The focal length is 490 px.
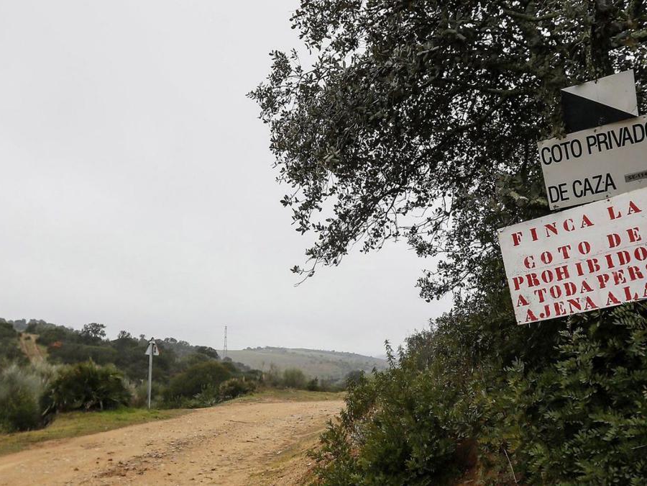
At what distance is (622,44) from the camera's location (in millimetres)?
3958

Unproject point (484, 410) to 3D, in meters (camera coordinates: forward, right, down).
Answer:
(3.54, 1.15, 1.20)

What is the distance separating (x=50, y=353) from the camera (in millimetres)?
40476

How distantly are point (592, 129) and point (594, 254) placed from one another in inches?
39.9

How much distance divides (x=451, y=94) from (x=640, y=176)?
7.48ft

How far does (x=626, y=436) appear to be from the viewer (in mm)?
2653

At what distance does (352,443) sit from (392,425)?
1726 mm

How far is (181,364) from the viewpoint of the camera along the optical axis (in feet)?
140

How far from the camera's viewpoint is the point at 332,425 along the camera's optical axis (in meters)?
5.32

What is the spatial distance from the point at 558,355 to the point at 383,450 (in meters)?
1.53

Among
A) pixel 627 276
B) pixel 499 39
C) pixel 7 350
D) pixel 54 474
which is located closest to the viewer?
pixel 627 276

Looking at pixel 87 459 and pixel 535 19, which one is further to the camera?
pixel 87 459

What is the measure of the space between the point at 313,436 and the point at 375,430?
6.07m

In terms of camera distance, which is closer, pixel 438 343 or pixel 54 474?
pixel 438 343

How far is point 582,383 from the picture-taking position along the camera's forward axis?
306cm

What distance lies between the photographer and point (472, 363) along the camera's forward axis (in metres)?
4.50

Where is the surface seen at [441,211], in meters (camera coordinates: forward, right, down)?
(6.45, 1.54, -0.41)

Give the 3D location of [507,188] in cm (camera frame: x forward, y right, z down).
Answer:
(396, 146, -44)

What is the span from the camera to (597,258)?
3.42 m

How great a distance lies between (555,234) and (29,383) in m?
17.8

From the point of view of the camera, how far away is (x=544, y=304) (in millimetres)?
3531

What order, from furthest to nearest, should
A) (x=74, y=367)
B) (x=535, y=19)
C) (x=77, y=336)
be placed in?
(x=77, y=336)
(x=74, y=367)
(x=535, y=19)

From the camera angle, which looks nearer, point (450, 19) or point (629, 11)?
point (629, 11)
